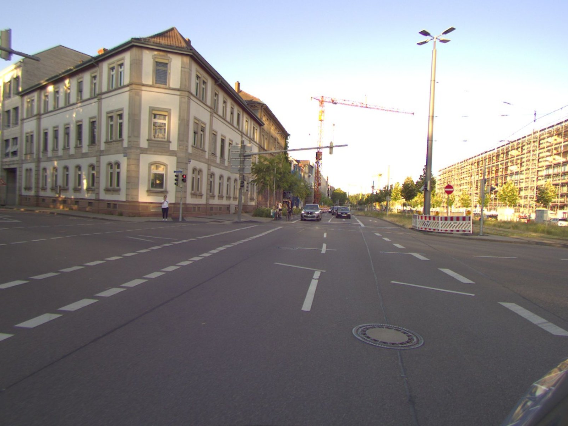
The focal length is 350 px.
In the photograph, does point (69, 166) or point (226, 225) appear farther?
point (69, 166)

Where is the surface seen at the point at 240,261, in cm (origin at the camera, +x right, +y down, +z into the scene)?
(-108, 116, 865)

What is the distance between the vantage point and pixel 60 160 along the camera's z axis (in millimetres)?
32234

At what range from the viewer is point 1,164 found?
41647mm

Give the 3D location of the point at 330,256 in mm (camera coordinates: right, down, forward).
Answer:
(1273, 1170, 9922)

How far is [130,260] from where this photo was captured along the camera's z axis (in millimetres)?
8179

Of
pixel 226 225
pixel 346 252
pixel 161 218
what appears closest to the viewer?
pixel 346 252

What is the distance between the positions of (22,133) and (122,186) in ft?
72.5

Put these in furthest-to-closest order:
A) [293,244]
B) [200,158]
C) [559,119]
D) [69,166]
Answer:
[559,119] → [69,166] → [200,158] → [293,244]

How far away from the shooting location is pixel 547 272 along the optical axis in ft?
28.6

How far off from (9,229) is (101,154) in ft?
51.5

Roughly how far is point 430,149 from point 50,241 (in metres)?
21.5

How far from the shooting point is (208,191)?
30930 mm

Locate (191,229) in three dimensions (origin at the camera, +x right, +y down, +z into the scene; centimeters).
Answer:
(-460, 79, 1730)

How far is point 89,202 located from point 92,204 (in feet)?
2.74

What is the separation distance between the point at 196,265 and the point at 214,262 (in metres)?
0.53

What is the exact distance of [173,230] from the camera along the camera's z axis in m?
16.3

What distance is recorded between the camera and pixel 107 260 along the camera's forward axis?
807cm

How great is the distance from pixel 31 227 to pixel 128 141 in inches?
487

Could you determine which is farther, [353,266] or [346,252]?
[346,252]

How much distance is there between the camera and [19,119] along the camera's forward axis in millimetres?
37944

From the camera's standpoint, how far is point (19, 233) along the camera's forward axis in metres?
11.9
